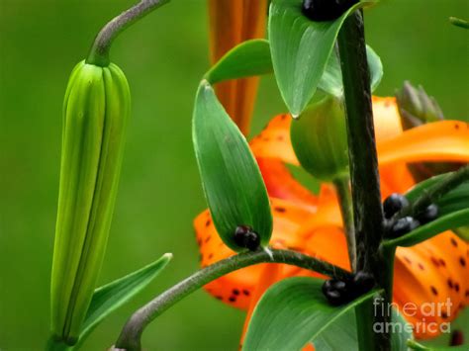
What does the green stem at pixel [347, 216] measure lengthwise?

Around 2.8cm long.

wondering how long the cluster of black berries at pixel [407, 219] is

Estimated 1.4cm.

